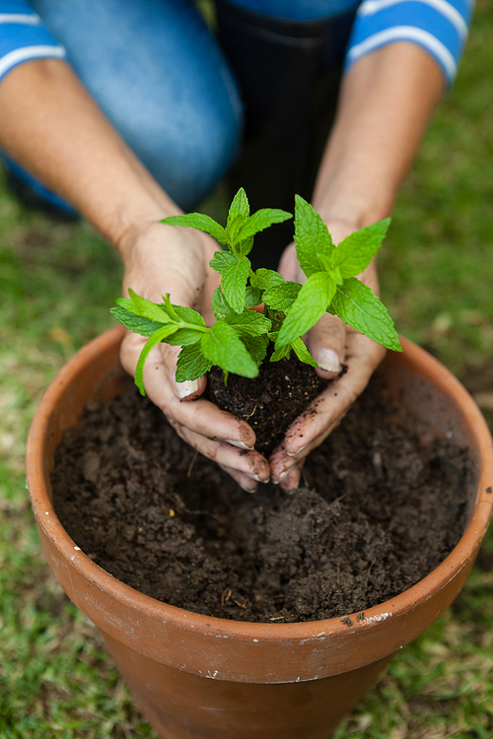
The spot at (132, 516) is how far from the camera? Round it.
55cm
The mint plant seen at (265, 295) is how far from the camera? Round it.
47cm
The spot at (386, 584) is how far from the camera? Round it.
51cm
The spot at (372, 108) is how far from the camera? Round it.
71cm
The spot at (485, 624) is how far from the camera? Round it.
67cm
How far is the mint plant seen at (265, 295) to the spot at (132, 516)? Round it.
17cm
